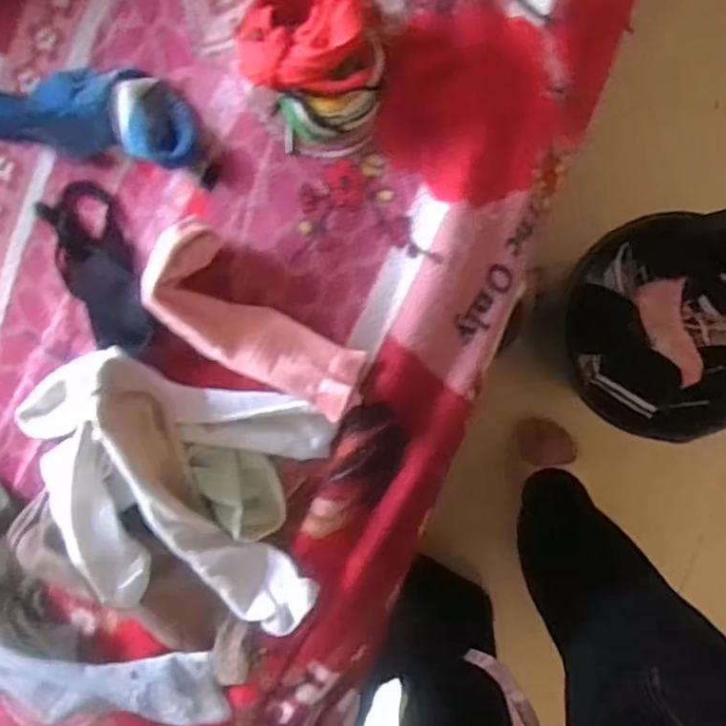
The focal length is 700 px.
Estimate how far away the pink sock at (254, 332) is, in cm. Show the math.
Opposite edges: (153, 248), (352, 408)
Real size ≈ 19.4 cm
Size in pixels = √((352 - 153)² + (408 - 248)²) = 255 px
Depth = focal length × real size / size in pixels = 700 × 19.4 / 255 = 53.3 cm
